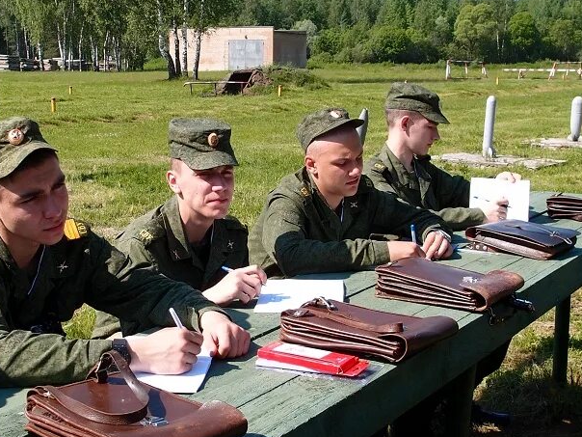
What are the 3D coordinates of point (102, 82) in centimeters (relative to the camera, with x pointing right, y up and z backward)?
(-881, 637, -4346)

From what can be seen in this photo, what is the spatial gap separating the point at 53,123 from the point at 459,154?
9.63m

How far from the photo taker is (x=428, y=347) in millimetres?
2480

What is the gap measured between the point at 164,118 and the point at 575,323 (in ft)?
58.2

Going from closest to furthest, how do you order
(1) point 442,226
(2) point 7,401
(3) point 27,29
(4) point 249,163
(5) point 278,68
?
(2) point 7,401 → (1) point 442,226 → (4) point 249,163 → (5) point 278,68 → (3) point 27,29

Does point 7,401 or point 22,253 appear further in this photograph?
point 22,253

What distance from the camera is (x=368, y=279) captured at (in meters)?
3.42

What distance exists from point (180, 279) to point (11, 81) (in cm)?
4307

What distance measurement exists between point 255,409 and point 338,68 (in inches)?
2492

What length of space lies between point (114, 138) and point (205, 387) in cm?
1555

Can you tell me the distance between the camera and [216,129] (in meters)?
3.29

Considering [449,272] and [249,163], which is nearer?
[449,272]

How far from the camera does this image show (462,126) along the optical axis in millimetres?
20498

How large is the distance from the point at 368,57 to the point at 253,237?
71355 mm

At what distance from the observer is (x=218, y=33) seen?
57808mm

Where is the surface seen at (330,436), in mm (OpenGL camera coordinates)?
(85, -476, -2044)

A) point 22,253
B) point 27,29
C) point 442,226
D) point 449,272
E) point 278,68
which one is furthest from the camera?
point 27,29

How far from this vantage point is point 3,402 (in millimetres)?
2074

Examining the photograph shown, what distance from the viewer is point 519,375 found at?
17.5 feet

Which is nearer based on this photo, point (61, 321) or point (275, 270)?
point (61, 321)

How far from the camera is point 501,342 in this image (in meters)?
3.16

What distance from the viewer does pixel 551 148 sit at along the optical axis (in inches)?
616

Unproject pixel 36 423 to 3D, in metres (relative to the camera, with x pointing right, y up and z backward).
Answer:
(-0.51, -0.41, -1.84)
